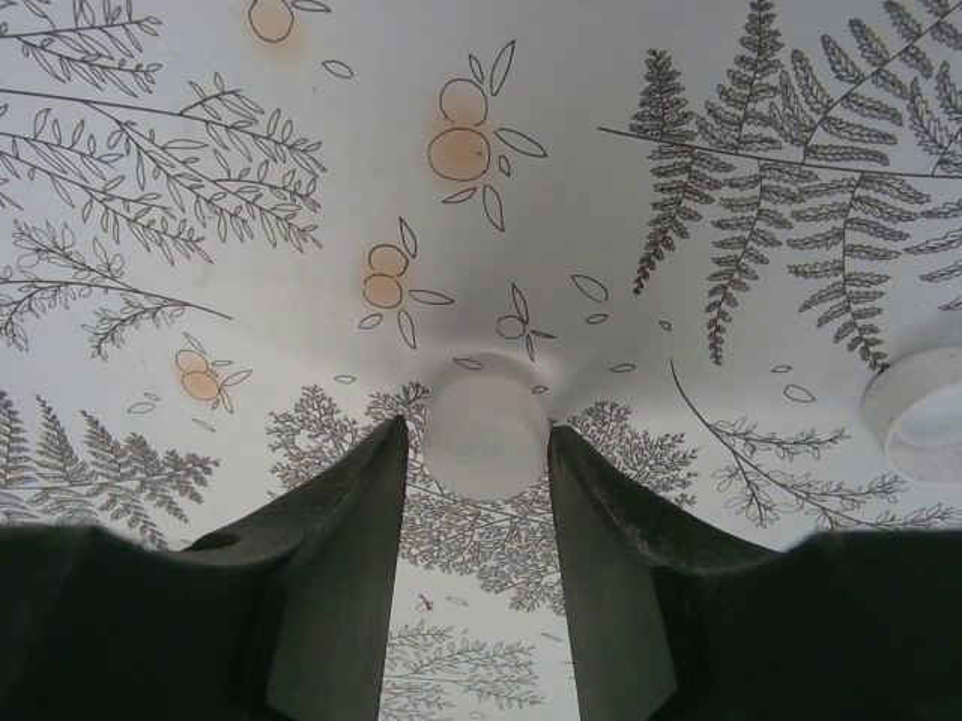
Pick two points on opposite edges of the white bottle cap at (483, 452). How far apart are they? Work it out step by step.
Physical span ≈ 3.1 cm
Edge pixels: (479, 501), (490, 375)
Span in the image = sqrt((490 - 479)^2 + (501 - 375)^2) = 126 px
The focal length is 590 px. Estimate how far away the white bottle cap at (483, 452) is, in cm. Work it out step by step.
Distance = focal length * physical span / span in the image = 590 * 3.1 / 126 = 14.5 cm
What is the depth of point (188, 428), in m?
0.169
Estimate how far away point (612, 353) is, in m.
0.143
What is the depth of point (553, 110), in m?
0.115
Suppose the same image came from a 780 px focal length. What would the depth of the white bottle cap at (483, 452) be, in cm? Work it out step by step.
Distance = focal length * physical span / span in the image = 780 * 3.1 / 126 = 19.2 cm
